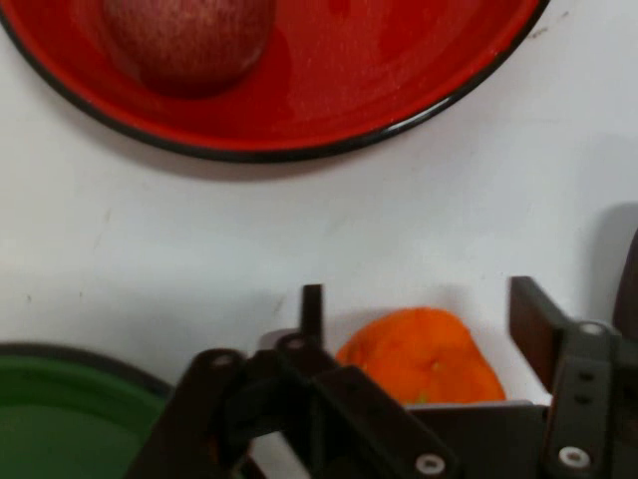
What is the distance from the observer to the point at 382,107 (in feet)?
0.760

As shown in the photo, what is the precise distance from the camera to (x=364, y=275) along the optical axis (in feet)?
0.757

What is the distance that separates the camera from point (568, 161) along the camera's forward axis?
0.237 m

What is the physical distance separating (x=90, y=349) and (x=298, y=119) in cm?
11.9

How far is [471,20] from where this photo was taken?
0.239 m

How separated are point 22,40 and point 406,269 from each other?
0.536 ft

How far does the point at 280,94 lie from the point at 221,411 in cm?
15.2

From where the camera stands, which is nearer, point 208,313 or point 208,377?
point 208,377

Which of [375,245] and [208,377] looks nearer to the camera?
[208,377]

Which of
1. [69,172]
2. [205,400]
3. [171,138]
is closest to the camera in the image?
[205,400]

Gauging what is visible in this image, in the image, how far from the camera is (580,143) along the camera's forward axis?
239 mm

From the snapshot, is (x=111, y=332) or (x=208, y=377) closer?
(x=208, y=377)

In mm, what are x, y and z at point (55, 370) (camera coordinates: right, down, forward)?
(-88, 44, 203)

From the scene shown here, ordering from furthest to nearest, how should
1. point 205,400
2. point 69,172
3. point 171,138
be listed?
point 69,172 > point 171,138 > point 205,400

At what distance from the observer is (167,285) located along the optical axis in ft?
0.767

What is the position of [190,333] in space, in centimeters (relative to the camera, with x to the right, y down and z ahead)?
(-4.9, 3.6, 22.9)

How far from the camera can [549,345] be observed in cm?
15.4

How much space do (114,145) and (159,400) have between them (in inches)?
4.31

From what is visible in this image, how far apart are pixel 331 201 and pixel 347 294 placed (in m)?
0.038

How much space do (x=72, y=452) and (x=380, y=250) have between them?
13.3cm

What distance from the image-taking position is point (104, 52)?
0.243 meters

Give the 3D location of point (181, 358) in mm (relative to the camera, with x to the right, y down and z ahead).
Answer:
(-52, 45, 227)

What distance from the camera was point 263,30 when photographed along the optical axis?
225 millimetres
